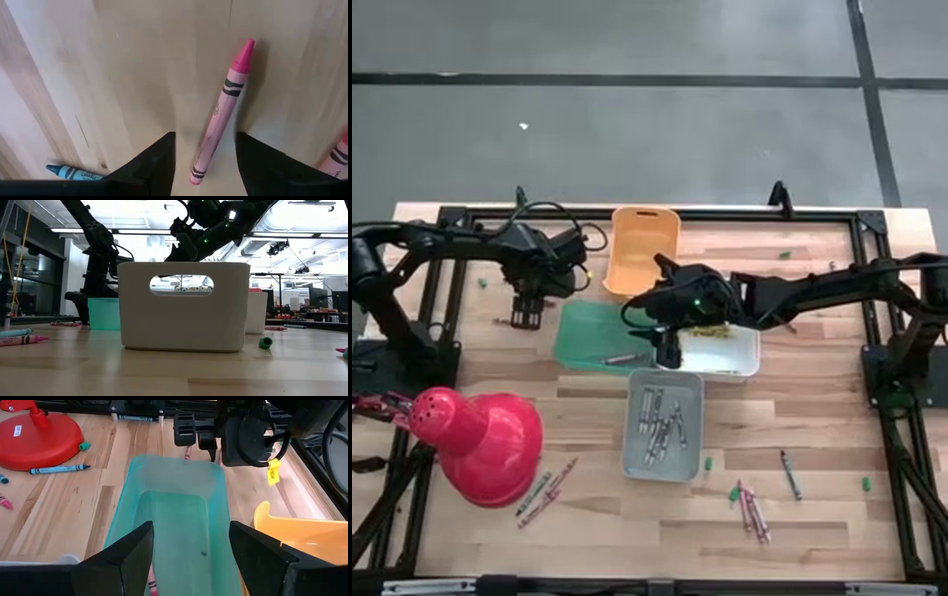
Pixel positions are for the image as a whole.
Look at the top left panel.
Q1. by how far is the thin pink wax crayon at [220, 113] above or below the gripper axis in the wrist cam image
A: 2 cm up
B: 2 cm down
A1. A

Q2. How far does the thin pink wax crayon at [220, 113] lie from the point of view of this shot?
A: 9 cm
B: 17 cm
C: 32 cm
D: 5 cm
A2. A

